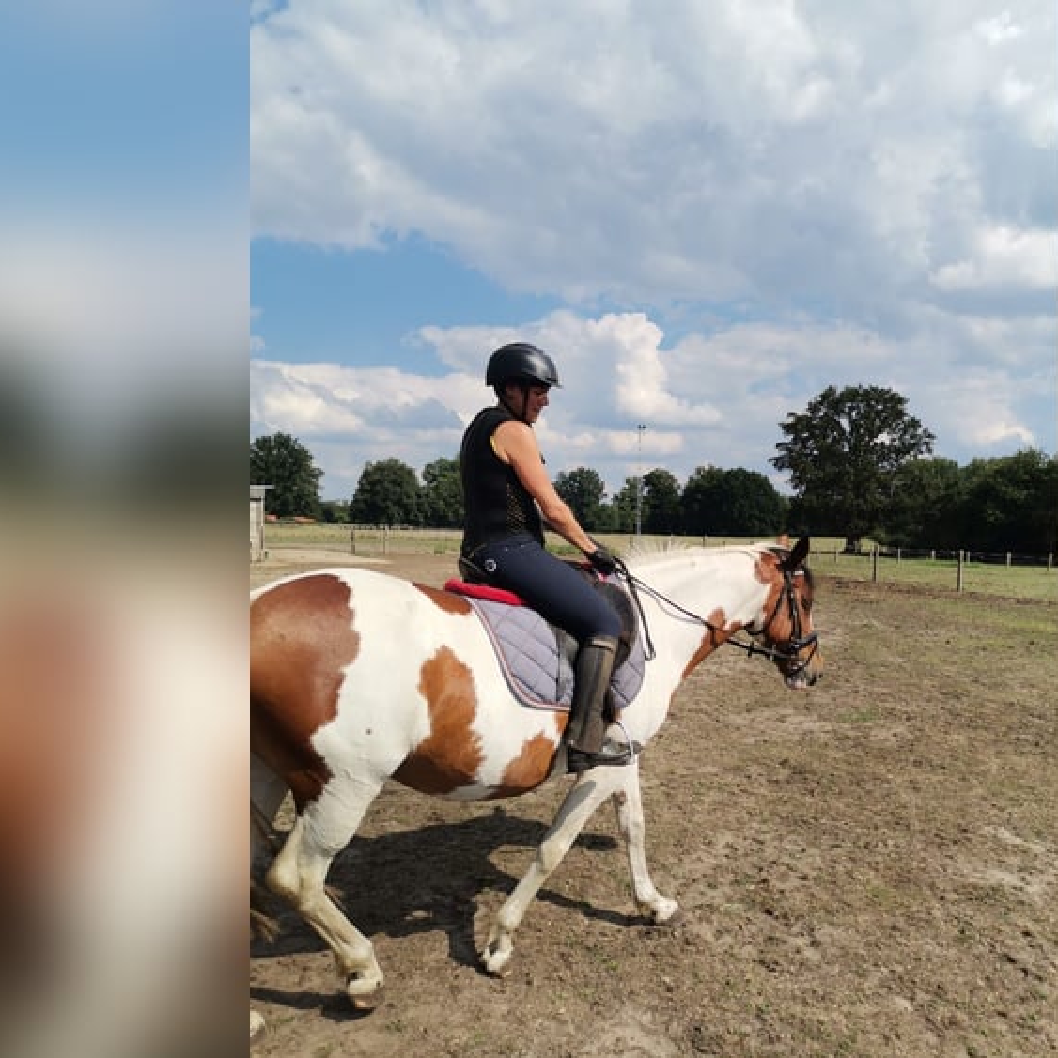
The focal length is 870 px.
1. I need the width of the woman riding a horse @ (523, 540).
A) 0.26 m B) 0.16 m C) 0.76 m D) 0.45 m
D)
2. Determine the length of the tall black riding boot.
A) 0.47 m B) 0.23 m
A)
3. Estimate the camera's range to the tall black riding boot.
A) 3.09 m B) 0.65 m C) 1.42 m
A)
